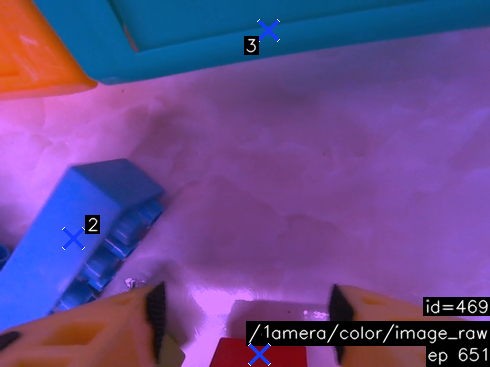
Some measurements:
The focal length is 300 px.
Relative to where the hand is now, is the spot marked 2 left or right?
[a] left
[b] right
a
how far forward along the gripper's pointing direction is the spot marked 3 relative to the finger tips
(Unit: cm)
1.0 cm
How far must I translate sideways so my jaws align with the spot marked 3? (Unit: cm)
0.5 cm to the right
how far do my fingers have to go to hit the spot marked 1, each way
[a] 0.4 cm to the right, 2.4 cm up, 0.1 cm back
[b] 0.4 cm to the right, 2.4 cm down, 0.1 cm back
b
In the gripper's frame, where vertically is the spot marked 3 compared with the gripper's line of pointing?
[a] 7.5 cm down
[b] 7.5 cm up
b
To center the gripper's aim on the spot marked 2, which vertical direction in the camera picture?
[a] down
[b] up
b
